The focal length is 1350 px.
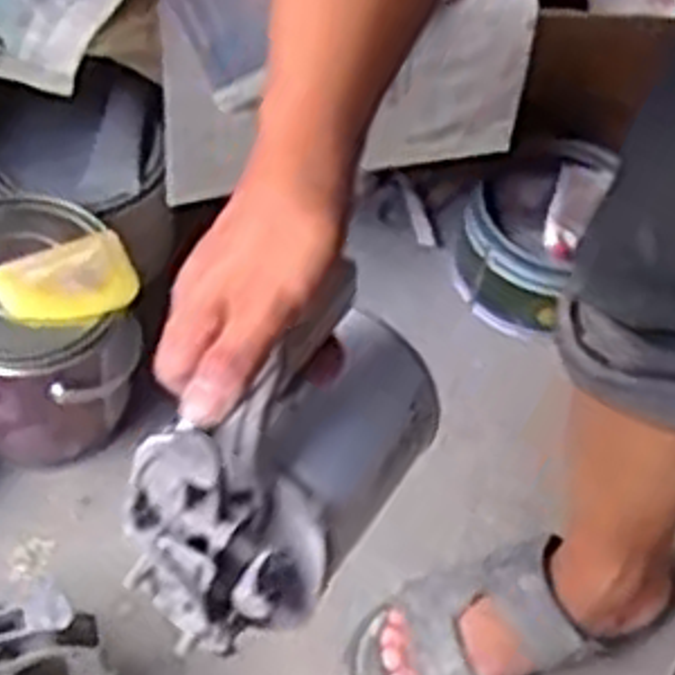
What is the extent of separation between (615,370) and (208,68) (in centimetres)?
33.2

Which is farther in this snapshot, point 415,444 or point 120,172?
point 120,172

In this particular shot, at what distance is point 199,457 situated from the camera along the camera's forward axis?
0.577 m

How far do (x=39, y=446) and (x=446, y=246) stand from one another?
0.426m

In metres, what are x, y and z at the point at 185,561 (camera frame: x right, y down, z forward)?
(-0.070, 0.103, 0.615)

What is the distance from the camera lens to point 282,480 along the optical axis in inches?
24.35

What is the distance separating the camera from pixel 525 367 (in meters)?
1.169

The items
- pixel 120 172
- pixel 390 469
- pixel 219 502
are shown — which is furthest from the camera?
pixel 120 172

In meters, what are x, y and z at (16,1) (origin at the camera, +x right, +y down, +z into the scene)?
(-0.214, -0.225, 0.891)

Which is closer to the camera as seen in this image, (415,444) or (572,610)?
(415,444)

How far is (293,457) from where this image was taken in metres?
0.630

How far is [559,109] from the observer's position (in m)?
1.167

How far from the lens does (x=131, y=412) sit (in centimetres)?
110.0

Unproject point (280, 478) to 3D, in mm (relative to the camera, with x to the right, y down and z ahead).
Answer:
(-26, 64, 617)

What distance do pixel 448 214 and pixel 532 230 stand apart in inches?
4.96

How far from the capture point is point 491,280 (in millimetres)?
1168

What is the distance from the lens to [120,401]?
1079 millimetres

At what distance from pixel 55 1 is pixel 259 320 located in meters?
0.417

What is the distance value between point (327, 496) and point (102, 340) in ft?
1.288

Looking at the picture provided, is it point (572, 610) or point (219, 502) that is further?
point (572, 610)

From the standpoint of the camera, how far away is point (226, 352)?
1.796ft

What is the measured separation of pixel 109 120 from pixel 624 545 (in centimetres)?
52.6

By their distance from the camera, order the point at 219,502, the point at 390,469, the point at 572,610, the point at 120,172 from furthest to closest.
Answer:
the point at 120,172, the point at 572,610, the point at 390,469, the point at 219,502
